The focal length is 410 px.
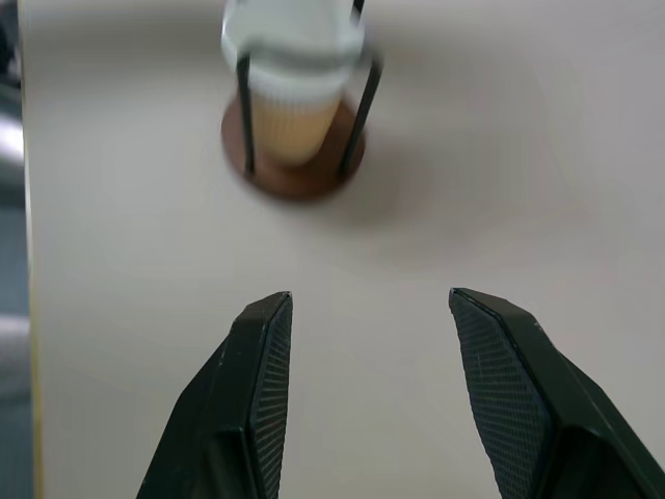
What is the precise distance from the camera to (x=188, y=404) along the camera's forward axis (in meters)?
0.07

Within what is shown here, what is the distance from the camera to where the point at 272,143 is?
0.26 meters

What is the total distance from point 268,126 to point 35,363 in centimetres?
19.3

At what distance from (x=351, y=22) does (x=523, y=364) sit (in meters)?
0.20

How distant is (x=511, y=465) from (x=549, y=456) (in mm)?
12

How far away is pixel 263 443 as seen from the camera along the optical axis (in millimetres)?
66

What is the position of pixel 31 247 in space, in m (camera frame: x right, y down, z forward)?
(-0.180, -0.001, 0.247)

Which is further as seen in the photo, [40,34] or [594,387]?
[40,34]

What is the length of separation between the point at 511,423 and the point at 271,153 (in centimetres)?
23.2

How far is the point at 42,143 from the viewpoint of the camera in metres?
0.26

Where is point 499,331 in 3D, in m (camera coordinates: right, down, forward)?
(0.032, 0.015, 0.076)

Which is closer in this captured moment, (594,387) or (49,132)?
(594,387)

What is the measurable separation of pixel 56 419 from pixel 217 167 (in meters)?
0.18

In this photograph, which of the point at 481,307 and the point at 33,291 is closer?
the point at 481,307

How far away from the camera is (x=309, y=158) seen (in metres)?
0.28

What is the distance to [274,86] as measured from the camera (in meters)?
0.19

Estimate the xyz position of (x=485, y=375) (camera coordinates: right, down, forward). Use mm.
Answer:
(32, 26, 82)

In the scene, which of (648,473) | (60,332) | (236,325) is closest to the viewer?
(648,473)

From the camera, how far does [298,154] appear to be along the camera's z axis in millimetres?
270

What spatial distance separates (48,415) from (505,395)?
0.26 metres

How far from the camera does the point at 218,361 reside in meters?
0.07

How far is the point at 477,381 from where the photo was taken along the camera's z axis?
0.288ft

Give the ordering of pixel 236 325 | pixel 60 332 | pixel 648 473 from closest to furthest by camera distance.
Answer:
pixel 648 473
pixel 236 325
pixel 60 332
